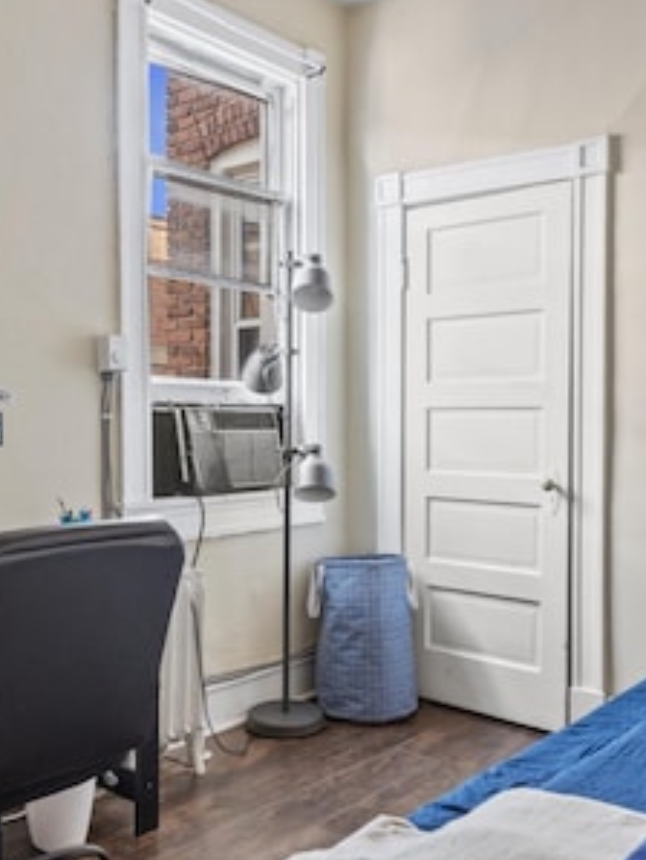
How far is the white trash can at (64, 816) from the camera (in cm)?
255.5
